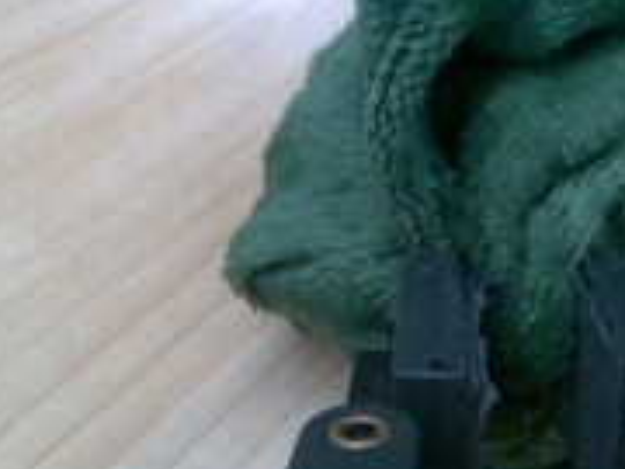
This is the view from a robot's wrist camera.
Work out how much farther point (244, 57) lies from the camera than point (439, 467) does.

approx. 12.6cm

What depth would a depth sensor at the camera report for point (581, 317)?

approx. 8.4cm

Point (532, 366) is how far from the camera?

approx. 8.9cm

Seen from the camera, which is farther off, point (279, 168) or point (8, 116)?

point (8, 116)

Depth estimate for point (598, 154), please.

approx. 9.1cm

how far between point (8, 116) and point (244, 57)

approx. 6.0cm

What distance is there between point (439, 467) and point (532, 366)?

approx. 2.2cm

